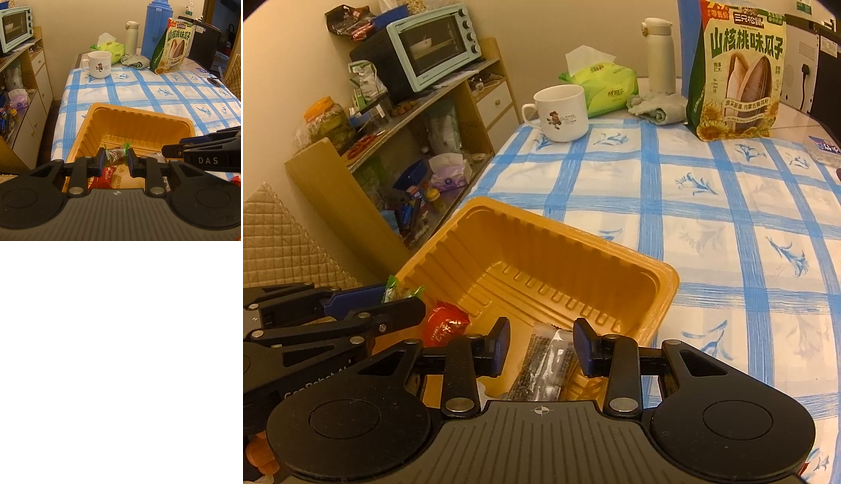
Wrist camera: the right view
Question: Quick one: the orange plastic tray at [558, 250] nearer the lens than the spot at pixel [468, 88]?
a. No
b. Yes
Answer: b.

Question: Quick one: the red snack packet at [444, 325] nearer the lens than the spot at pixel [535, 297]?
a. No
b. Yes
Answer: b.

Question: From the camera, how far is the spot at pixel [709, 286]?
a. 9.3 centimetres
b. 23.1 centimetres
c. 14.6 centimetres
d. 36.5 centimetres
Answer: b.

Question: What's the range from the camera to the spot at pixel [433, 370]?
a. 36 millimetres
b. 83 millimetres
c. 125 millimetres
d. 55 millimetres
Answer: b.

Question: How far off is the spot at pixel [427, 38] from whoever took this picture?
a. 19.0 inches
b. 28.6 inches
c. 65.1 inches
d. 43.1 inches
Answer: b.

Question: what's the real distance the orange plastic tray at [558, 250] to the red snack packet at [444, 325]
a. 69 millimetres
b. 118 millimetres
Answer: b.

